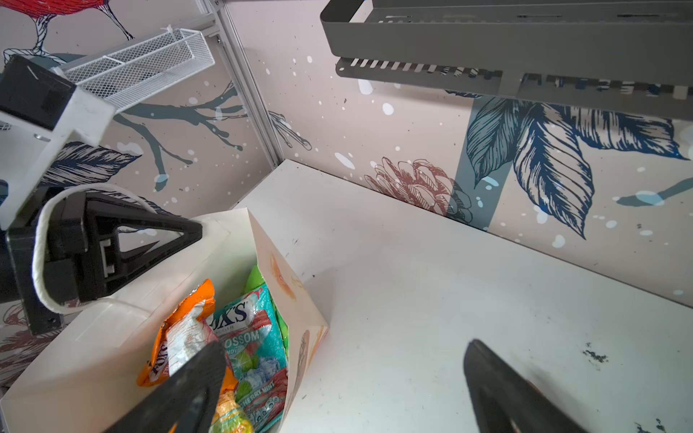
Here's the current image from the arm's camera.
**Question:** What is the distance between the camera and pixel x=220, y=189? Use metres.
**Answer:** 0.702

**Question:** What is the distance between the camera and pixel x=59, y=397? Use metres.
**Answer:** 0.197

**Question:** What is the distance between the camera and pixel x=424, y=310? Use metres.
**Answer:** 0.430

